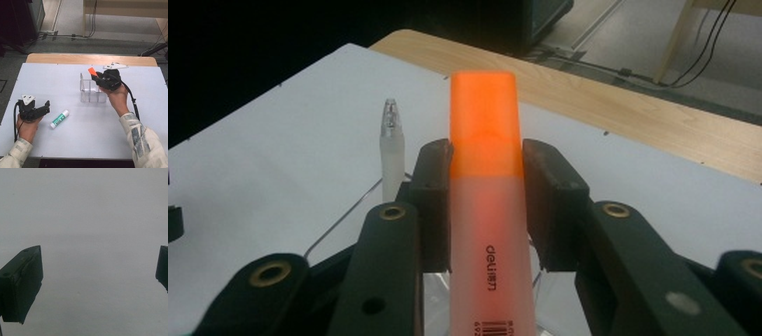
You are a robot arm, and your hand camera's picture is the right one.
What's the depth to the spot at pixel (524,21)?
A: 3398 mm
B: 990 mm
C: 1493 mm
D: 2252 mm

C: 1493 mm

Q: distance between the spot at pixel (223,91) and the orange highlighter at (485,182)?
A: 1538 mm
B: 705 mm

B: 705 mm

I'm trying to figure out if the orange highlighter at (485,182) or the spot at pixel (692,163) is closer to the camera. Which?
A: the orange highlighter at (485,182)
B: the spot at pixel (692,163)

A: the orange highlighter at (485,182)

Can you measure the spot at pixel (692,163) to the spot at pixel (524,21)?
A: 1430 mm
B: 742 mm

A: 1430 mm

